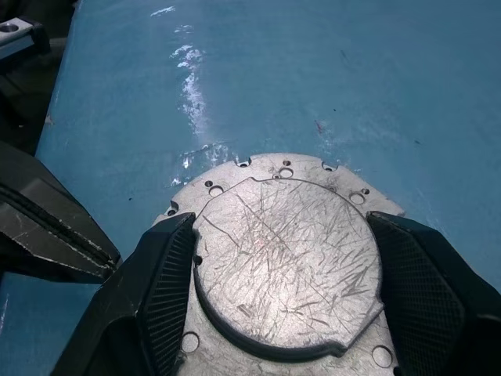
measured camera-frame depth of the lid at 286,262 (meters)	0.088
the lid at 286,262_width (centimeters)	5.1
